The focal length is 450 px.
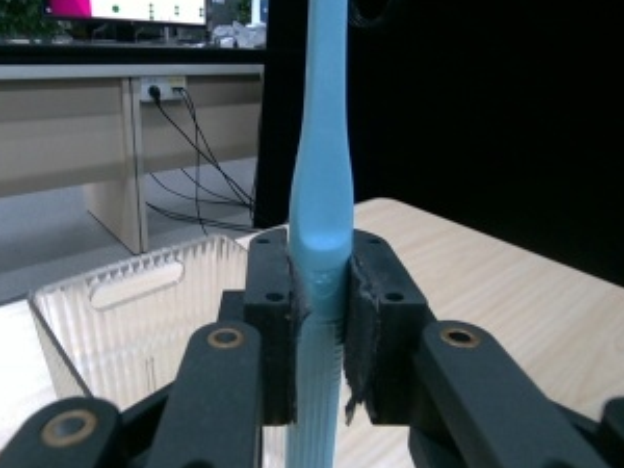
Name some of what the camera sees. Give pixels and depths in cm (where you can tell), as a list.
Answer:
- toothbrush handle (317, 267): 9.2 cm
- clear box (140, 306)

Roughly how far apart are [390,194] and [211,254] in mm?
1158

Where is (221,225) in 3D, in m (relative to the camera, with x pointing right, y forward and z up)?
(-0.392, 1.925, 0.036)

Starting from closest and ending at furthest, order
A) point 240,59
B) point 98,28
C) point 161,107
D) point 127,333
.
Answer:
point 127,333, point 240,59, point 161,107, point 98,28

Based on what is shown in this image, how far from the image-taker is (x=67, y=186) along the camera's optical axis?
4.747 feet

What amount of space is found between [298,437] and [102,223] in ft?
6.664

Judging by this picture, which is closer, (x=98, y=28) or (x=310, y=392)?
(x=310, y=392)

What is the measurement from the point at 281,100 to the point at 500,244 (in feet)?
3.321

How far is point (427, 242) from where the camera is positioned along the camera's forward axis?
556 mm

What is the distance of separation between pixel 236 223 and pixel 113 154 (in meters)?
0.599

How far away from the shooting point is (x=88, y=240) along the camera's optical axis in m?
1.793

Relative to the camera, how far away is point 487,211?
115.3 centimetres

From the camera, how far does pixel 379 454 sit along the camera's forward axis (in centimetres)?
27.4

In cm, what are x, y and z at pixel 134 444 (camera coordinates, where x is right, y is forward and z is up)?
(-2.6, 6.3, -3.0)

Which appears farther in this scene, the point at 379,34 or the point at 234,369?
the point at 379,34

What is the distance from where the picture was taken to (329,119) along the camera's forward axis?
0.085 metres

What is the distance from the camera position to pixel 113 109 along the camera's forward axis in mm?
1437

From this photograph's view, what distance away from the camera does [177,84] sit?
1.524m
